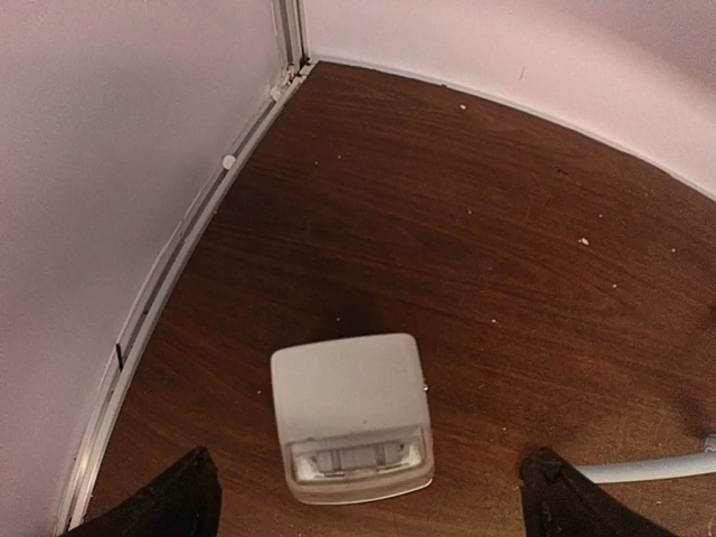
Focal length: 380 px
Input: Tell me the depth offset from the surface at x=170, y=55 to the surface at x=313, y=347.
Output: about -7 inches
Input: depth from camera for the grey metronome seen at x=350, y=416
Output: about 3 inches
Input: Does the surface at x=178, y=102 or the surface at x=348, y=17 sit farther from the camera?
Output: the surface at x=348, y=17
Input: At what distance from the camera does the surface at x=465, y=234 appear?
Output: about 13 inches
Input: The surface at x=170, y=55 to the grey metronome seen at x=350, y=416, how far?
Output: about 14 inches
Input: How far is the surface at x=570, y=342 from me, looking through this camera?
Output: about 12 inches
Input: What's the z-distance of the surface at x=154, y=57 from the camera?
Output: about 10 inches
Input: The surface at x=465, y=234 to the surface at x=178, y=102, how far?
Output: about 12 inches
